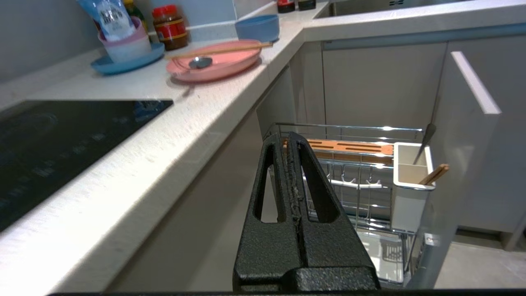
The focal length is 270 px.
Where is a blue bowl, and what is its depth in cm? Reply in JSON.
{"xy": [258, 28], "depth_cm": 61.2}
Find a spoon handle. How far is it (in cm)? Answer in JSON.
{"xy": [240, 48], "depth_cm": 52.8}
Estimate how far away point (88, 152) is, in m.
0.33
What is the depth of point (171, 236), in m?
0.33
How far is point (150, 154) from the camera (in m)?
0.31
